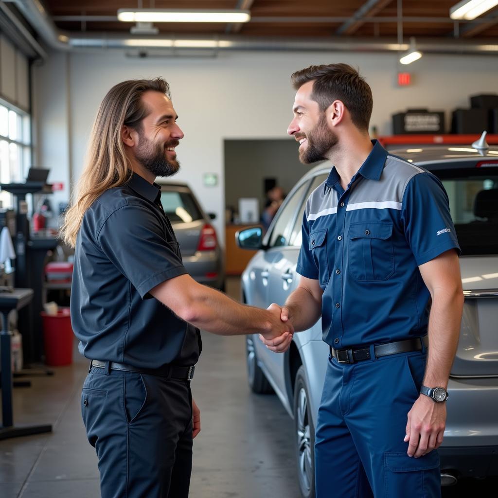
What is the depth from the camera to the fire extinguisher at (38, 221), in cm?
946.9
